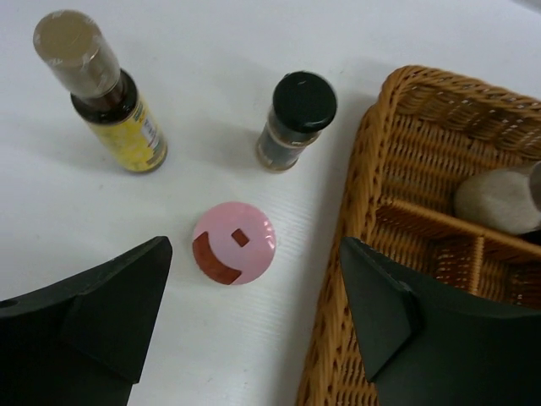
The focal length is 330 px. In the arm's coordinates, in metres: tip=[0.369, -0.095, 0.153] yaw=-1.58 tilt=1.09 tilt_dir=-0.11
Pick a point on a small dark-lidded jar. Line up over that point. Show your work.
Small dark-lidded jar: at (303, 109)
Where the gripper would land: (244, 249)
Error right in the image: about 0.034 m
Error up in the image: about 0.085 m
Image right, in the arm's axes = (cos(yaw), sin(yaw)) = (cos(-1.58), sin(-1.58)) = (-0.009, -1.000)
Image up, in the arm's axes = (-sin(yaw), cos(yaw)) = (1.000, -0.009)
Move = error right * image right + error up * image up = 0.034 * (-0.009, -1.000) + 0.085 * (1.000, -0.009) = (0.085, -0.035) m
Target = tip + move = (0.369, -0.095) + (0.085, -0.035) = (0.454, -0.130) m
Length of the move = sqrt(0.085^2 + (-0.035)^2) = 0.092 m
Lined up already (within 0.02 m)? 0.092 >= 0.02, so no
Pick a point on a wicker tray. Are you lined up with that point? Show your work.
Wicker tray: at (440, 127)
Where the gripper would land: (244, 249)
Error right in the image: about 0.207 m
Error up in the image: about 0.131 m
Image right, in the arm's axes = (cos(yaw), sin(yaw)) = (cos(-1.58), sin(-1.58)) = (-0.009, -1.000)
Image up, in the arm's axes = (-sin(yaw), cos(yaw)) = (1.000, -0.009)
Move = error right * image right + error up * image up = 0.207 * (-0.009, -1.000) + 0.131 * (1.000, -0.009) = (0.129, -0.208) m
Target = tip + move = (0.369, -0.095) + (0.129, -0.208) = (0.498, -0.303) m
Length of the move = sqrt(0.129^2 + (-0.208)^2) = 0.245 m
Lined up (within 0.02 m)? 0.245 >= 0.02, so no
